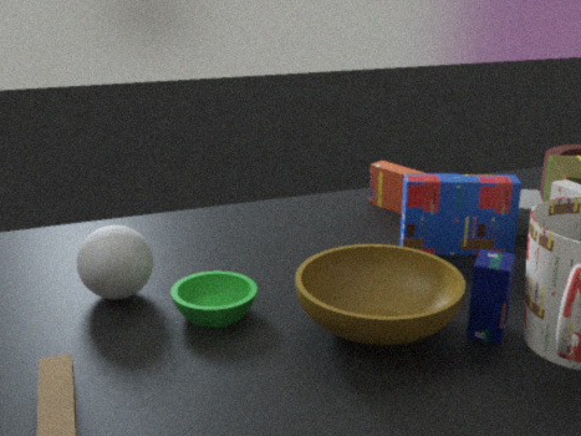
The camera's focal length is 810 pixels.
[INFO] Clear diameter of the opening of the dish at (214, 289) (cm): 5.5 cm
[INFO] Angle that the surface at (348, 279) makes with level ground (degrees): 45°
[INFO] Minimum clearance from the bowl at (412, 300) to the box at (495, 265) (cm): 0.5 cm
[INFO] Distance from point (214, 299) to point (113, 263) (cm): 8.0 cm
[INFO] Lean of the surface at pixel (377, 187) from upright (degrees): 0°
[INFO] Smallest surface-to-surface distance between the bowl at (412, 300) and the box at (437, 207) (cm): 7.3 cm
